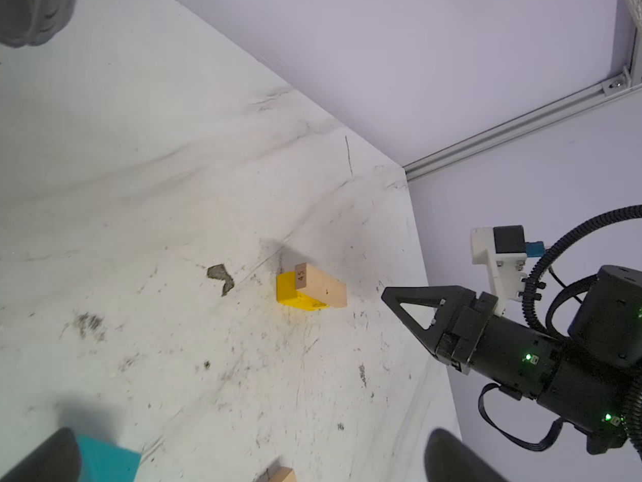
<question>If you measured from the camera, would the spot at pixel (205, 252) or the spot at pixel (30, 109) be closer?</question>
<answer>spot at pixel (30, 109)</answer>
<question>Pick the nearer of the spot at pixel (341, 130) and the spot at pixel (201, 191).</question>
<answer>spot at pixel (201, 191)</answer>
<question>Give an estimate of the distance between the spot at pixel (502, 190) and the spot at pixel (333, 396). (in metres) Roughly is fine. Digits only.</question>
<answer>0.59</answer>
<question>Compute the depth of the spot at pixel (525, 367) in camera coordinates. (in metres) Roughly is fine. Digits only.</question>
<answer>0.33</answer>
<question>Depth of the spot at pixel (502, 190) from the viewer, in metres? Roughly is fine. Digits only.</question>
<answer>0.80</answer>
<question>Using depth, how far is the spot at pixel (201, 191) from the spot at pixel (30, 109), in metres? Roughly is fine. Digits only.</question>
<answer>0.14</answer>
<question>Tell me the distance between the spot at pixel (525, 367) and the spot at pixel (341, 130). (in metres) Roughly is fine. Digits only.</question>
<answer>0.42</answer>
